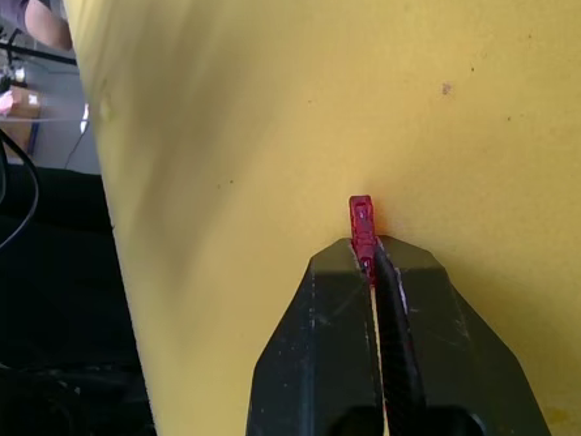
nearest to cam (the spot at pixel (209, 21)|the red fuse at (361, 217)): The red fuse at (361, 217).
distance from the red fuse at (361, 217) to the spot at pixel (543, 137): 3.9 cm.
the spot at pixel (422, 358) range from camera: 6.6 cm.
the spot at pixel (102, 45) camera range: 29.2 cm.
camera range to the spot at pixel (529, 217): 7.7 cm.
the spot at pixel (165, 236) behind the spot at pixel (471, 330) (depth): 12.5 cm.
